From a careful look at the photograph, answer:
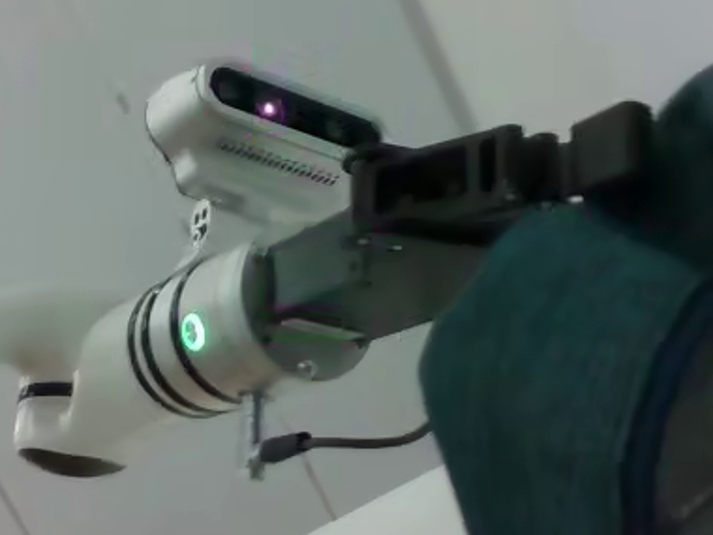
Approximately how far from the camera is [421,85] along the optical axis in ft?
4.943

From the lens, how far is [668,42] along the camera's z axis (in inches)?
35.50

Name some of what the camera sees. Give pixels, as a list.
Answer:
- bag (582, 425)

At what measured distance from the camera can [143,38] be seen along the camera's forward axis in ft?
4.816

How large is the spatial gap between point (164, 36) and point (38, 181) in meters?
0.251

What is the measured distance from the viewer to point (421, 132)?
59.74 inches

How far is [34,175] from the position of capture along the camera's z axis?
1.481 m

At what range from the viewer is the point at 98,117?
4.850 ft

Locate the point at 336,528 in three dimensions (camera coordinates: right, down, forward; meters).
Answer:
(-0.013, 0.179, 0.773)

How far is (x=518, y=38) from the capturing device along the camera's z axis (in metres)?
1.168

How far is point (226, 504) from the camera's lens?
1.571 meters

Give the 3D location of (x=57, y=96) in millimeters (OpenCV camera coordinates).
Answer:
(-388, -222, 1469)

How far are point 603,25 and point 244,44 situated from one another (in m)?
0.612

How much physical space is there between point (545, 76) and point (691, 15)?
0.303m

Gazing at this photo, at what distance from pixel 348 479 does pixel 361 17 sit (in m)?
0.625

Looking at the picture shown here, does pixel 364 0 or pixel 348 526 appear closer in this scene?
pixel 348 526

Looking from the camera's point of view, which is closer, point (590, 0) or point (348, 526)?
point (348, 526)
